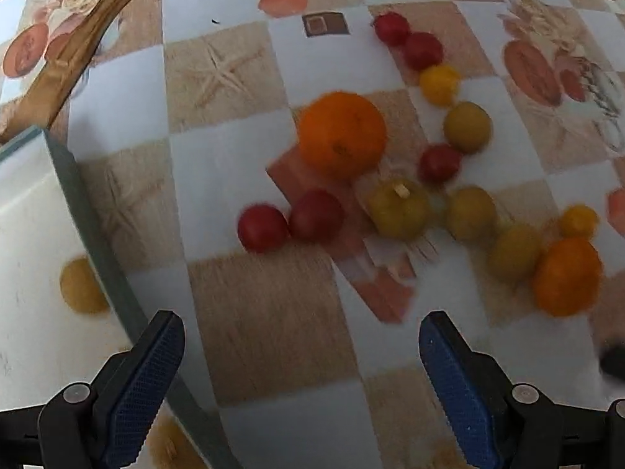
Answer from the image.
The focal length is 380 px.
[request] If the robot picked up the small dull-yellow round fruit at pixel 468,127, would it need to carry it left or right to reach the red tomato at pixel 264,231?
[reply] left
[request] To land on the red tomato at pixel 264,231, should the small dull-yellow round fruit at pixel 468,127 move up or down on screen?
[reply] down
[request] Is the width of the red tomato at pixel 264,231 smaller than 1 centimetre? Answer yes or no.
[reply] no
